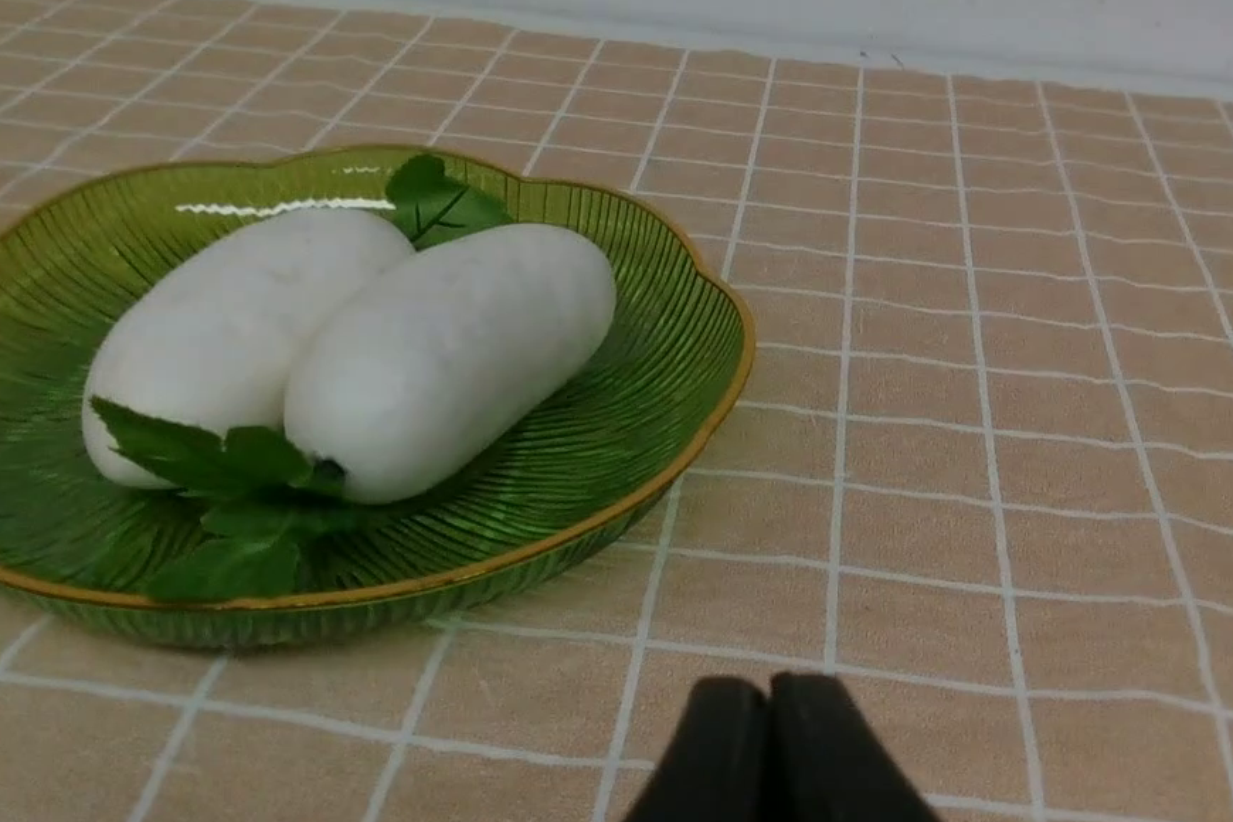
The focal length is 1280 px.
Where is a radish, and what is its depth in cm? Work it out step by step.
Pixel: (475, 325)
Opposite edges: (385, 271), (511, 426)
Span in the image = sqrt((511 - 385)^2 + (426 - 271)^2) = 200 px
True span: about 5.2 cm
Depth = focal length * true span / span in the image = 1280 * 5.2 / 200 = 33.3 cm
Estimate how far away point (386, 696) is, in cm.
28.9
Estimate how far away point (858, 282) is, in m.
0.453
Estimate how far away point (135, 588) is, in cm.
30.5
